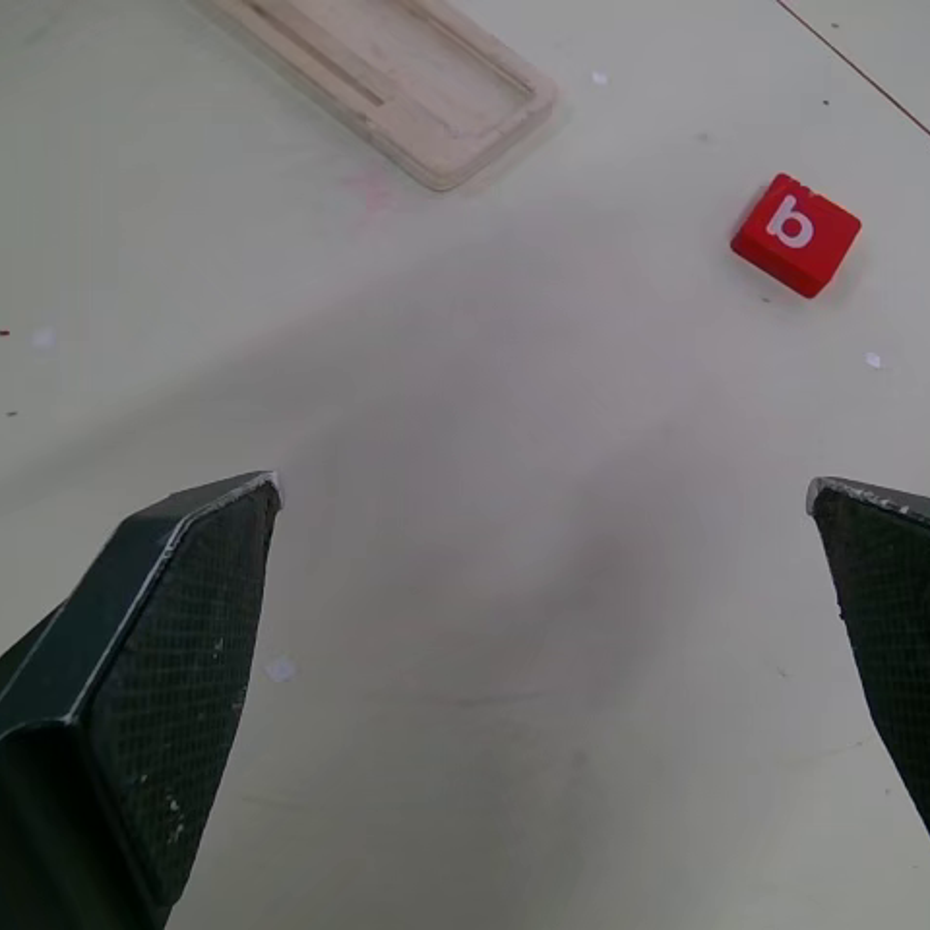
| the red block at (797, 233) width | 1.2 inches. |
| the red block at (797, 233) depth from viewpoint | 9.0 inches. |
